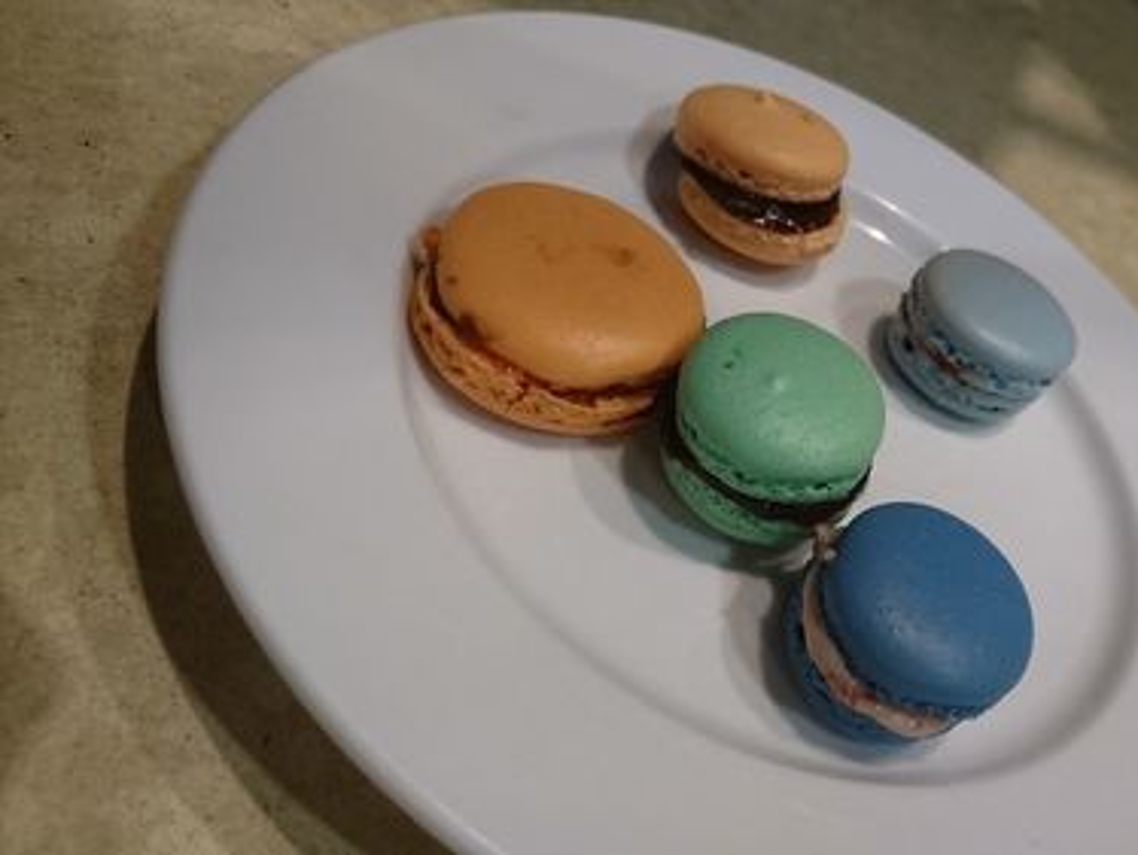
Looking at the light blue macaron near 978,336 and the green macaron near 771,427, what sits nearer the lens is the green macaron.
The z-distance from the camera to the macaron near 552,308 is 28 centimeters.
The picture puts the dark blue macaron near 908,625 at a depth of 26 centimeters.
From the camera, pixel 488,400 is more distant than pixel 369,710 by 5 centimeters.
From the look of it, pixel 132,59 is 33 centimeters from the camera.
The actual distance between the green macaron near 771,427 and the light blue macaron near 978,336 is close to 6 centimeters.
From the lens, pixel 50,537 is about 26 centimeters away.
